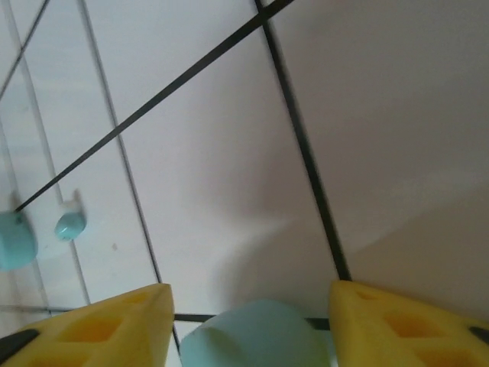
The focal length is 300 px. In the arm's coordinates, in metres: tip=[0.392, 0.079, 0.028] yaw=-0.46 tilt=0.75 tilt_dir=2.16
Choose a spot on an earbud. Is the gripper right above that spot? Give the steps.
Earbud: pixel (71, 225)
Where the gripper would land: (281, 279)
Offset right in the picture ≈ -0.149 m
Offset up in the picture ≈ 0.001 m
Picture right, in the arm's axes = (cos(yaw), sin(yaw)) = (cos(-0.46), sin(-0.46)) = (0.896, -0.444)
Picture up, in the arm's axes = (-sin(yaw), cos(yaw)) = (0.444, 0.896)
Move = offset right * picture right + offset up * picture up = -0.149 * (0.896, -0.444) + 0.001 * (0.444, 0.896) = (-0.133, 0.067) m
New position = tip + move = (0.392, 0.079) + (-0.133, 0.067) = (0.259, 0.146) m
Length of the move = sqrt((-0.133)^2 + 0.067^2) = 0.149 m
Lined up (within 0.02 m)? 0.149 >= 0.02, so no
